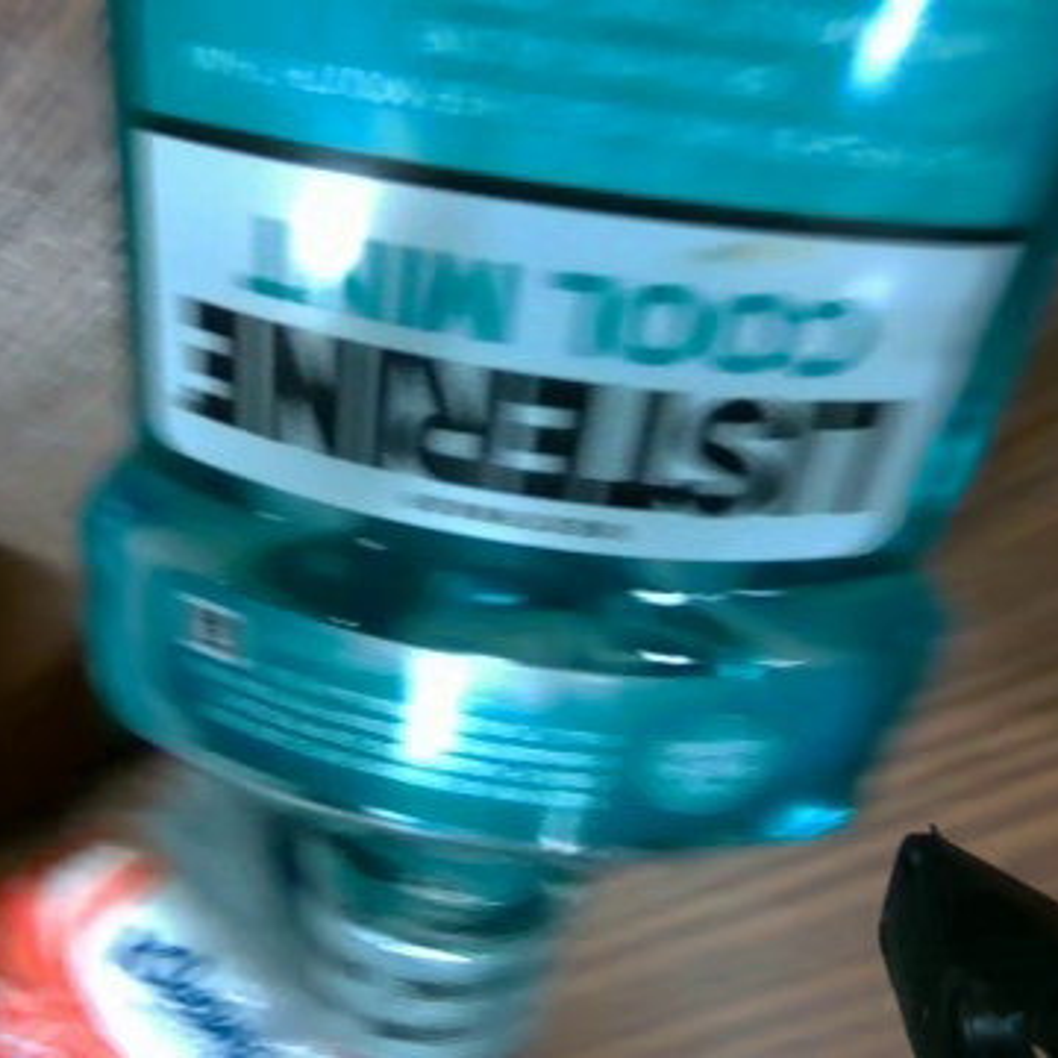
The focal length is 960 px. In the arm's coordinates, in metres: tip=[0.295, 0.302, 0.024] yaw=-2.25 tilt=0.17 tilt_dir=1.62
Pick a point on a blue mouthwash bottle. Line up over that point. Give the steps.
Blue mouthwash bottle: at (595, 263)
Spot straight below the gripper: (423, 876)
Error right in the image: about 0.011 m
Error up in the image: about 0.063 m
Image right, in the arm's axes = (cos(yaw), sin(yaw)) = (cos(-2.25), sin(-2.25)) = (-0.628, -0.778)
Image up, in the arm's axes = (-sin(yaw), cos(yaw)) = (0.778, -0.628)
Move = error right * image right + error up * image up = 0.011 * (-0.628, -0.778) + 0.063 * (0.778, -0.628) = (0.042, -0.048) m
Target = tip + move = (0.295, 0.302) + (0.042, -0.048) = (0.337, 0.254) m
Length of the move = sqrt(0.042^2 + (-0.048)^2) = 0.064 m
Lined up already (within 0.02 m)? 0.064 >= 0.02, so no
